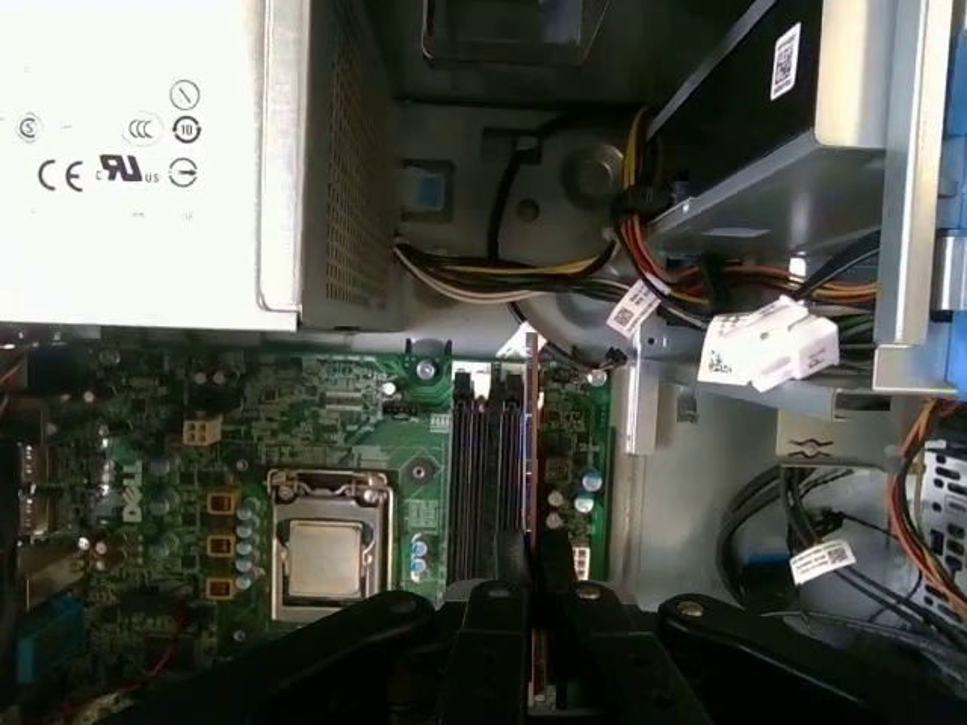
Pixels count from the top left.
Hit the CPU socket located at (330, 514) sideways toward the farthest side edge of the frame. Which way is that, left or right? right
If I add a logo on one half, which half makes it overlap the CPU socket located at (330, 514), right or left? left
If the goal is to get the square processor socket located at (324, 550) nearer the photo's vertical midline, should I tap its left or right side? left
